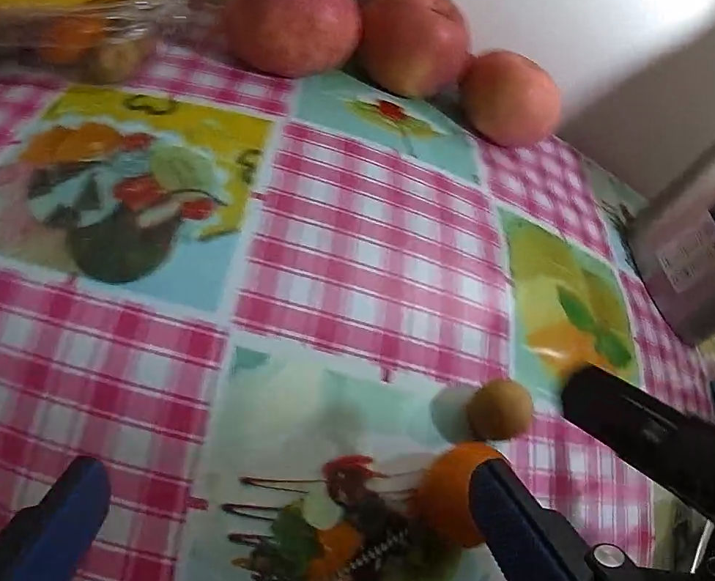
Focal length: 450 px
Question: What is the distance between the camera and the orange at (456,499)? Use metres. No need to be exact.
Answer: From where the picture was taken, the orange at (456,499) is about 0.13m away.

Question: Taking 0.3m as the threshold, is the brown fruit at (499,409) beyond it from the camera? (Y/N)
Answer: N

Question: Can you tell me whether point (516,258) or point (375,363) is closer to the camera?
Answer: Of point (516,258) and point (375,363), the camera is closer to point (375,363).

